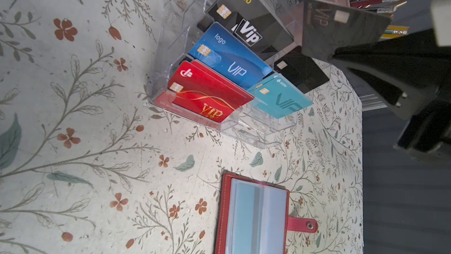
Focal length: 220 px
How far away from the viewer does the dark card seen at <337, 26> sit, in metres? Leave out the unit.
0.162
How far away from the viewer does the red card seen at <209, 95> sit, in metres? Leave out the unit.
0.222
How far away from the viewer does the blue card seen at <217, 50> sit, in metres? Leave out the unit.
0.200
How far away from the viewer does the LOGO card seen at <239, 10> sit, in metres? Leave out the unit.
0.188
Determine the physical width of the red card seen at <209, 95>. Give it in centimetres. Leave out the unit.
4.8
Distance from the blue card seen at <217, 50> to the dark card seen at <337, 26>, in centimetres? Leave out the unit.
9.6
